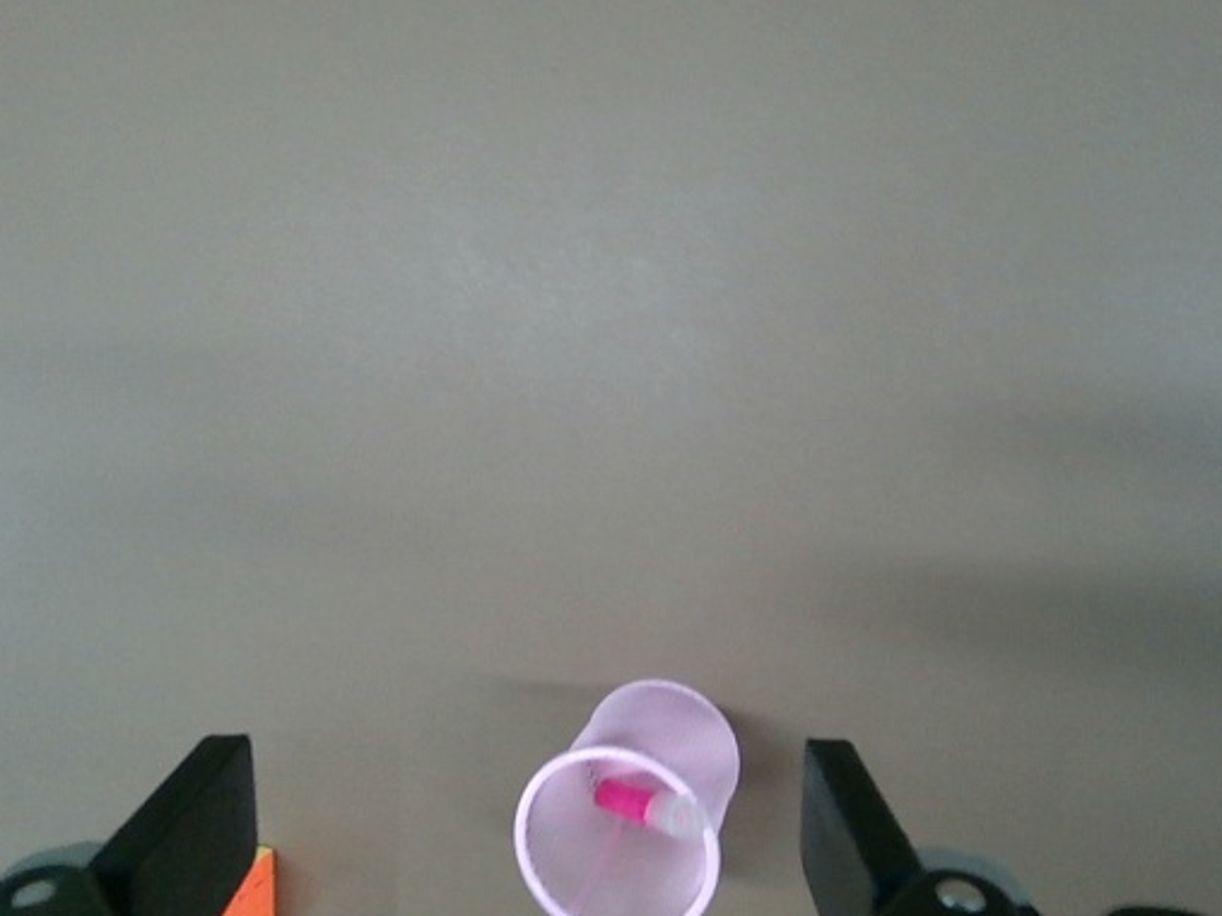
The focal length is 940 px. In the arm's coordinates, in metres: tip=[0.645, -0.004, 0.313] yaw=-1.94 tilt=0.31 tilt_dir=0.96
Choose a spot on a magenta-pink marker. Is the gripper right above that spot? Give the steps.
Magenta-pink marker: pixel (630, 801)
Going straight down, the gripper lands at: (757, 558)
Gap right in the picture ~ -0.064 m
Gap up in the picture ~ -0.123 m
Picture right, in the arm's axes = (cos(yaw), sin(yaw)) = (cos(-1.94), sin(-1.94)) = (-0.361, -0.933)
Picture up, in the arm's axes = (-sin(yaw), cos(yaw)) = (0.933, -0.361)
Move = gap right * picture right + gap up * picture up = -0.064 * (-0.361, -0.933) + (-0.123) * (0.933, -0.361) = (-0.092, 0.104) m
New position = tip + move = (0.645, -0.004) + (-0.092, 0.104) = (0.553, 0.100) m
Distance to move = sqrt((-0.092)**2 + 0.104**2) = 0.139 m
Lined up (within 0.02 m)? 0.139 >= 0.02, so no
